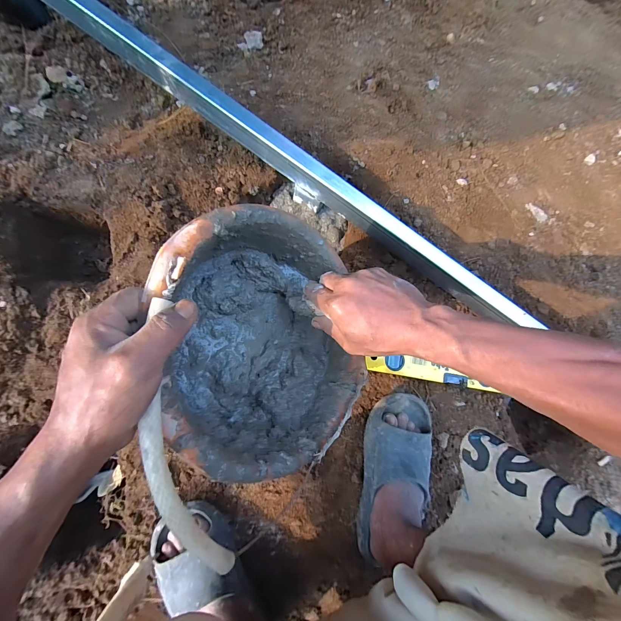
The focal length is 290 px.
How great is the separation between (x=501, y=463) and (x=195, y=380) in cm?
33.1

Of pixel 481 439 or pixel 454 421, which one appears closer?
pixel 481 439

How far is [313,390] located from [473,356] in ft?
0.713

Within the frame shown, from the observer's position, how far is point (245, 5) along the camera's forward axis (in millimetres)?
584

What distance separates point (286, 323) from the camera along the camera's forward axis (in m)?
0.395

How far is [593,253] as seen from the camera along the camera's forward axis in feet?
2.027

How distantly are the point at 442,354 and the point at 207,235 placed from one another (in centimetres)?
25.0

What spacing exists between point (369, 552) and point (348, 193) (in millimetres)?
596

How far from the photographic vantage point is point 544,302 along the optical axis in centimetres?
58.9

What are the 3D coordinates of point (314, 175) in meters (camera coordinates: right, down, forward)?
(0.006, -0.231, 0.489)

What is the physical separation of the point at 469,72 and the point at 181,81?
0.602 metres

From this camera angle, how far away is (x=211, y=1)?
571 millimetres

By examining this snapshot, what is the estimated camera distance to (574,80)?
0.644 m

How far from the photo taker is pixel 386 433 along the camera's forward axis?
1.577 ft

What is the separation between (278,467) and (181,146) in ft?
1.868

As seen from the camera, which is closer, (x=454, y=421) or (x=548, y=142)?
(x=454, y=421)

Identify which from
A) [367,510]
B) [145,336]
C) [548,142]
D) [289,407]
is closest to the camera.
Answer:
[145,336]

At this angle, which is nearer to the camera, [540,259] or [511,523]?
[511,523]

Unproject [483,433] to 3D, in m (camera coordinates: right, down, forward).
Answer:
(0.189, 0.134, 0.313)

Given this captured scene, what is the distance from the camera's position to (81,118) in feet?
1.716

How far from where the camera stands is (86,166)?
51.3 centimetres

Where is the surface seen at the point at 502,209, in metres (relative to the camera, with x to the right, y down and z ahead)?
(0.397, -0.209, 0.593)

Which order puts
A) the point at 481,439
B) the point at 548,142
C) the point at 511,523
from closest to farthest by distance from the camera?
the point at 511,523 → the point at 481,439 → the point at 548,142
